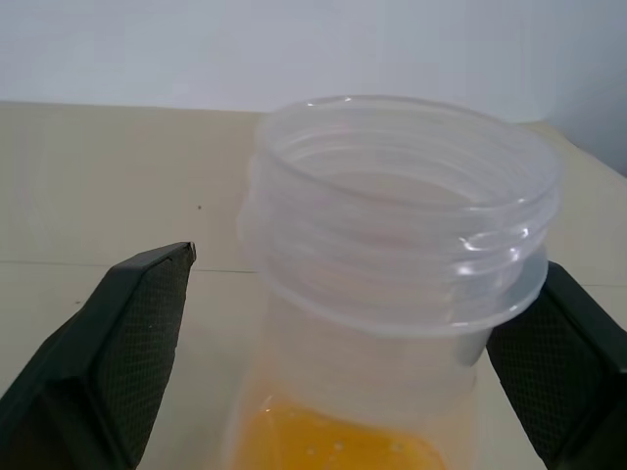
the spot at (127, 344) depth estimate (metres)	0.06
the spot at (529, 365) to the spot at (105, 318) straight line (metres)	0.08
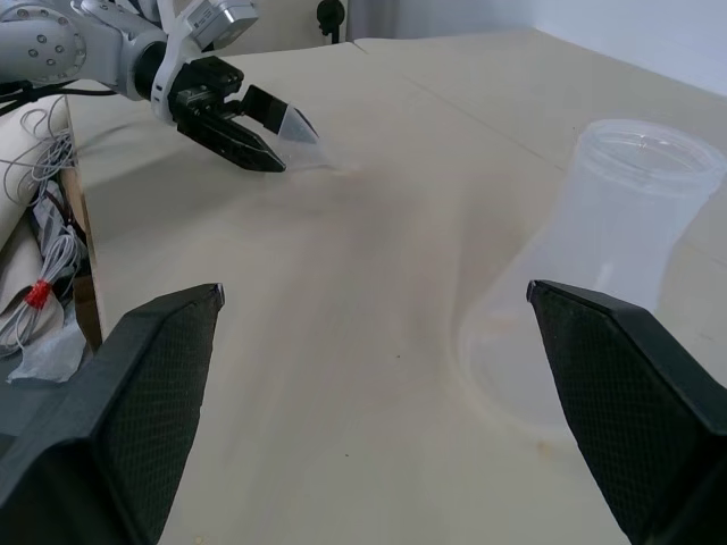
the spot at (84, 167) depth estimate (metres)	0.36
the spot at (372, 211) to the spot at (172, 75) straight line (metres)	0.17
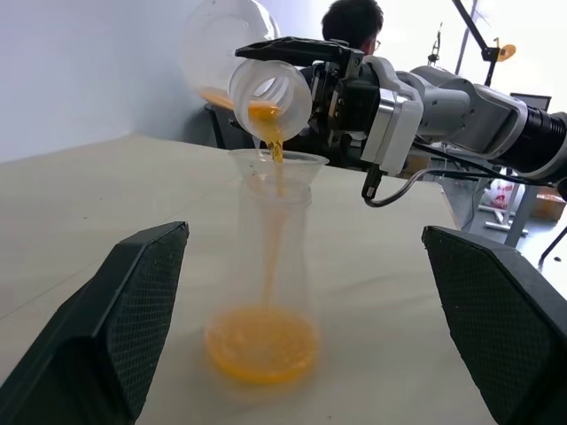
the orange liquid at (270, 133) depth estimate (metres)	0.22
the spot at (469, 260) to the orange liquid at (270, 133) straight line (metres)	0.16
